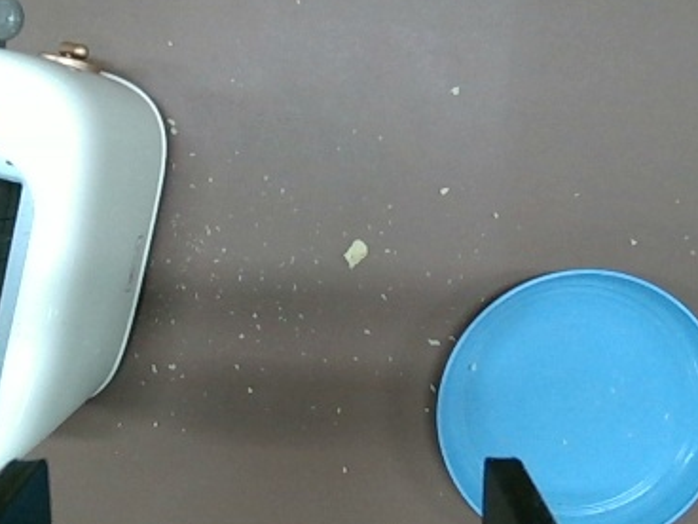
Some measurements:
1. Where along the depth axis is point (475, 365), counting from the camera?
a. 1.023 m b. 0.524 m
b
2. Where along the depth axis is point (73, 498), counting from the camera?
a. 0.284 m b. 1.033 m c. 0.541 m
c
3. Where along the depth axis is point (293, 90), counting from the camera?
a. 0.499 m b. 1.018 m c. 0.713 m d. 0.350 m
a
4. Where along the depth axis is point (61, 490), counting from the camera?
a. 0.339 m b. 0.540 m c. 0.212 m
b
